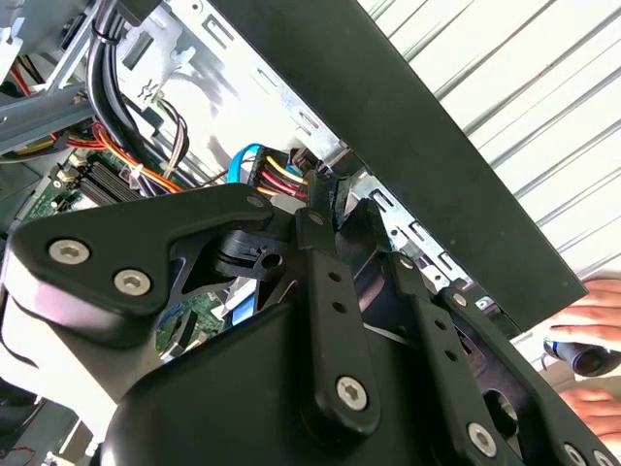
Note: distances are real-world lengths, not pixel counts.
How far is the point at 159,77 from the point at 293,55? A rough figure will do.

0.15 metres

How far is the point at 505,78 from the point at 164,283? A rough figure will do.

0.32 metres

How far is the point at 198,140 from the point at 230,346? A rough figure will do.

0.30 metres

What depth does the camera see the point at 198,140 at? A rough figure will do.

0.34 metres

When you look at this picture and think about how far things are from the camera, which would you say is nearer, the point at 159,77 or the point at 502,228?

the point at 502,228

Depth-wise, which is further back, the point at 164,283 or the point at 505,78?

the point at 505,78

